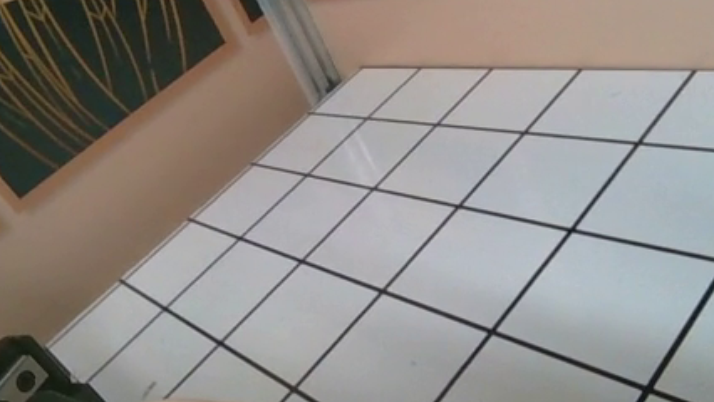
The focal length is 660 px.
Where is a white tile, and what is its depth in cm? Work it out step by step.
Pixel: (610, 304)
Endpoints: (541, 273), (683, 325)
Size in the image = sqrt((683 - 541)**2 + (325 - 273)**2) = 151 px
True size ~ 9.2 cm
Depth = focal length * true size / size in the image = 660 * 9.2 / 151 = 40.2 cm
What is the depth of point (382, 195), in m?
0.60
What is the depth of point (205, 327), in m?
0.57
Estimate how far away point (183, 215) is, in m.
0.80
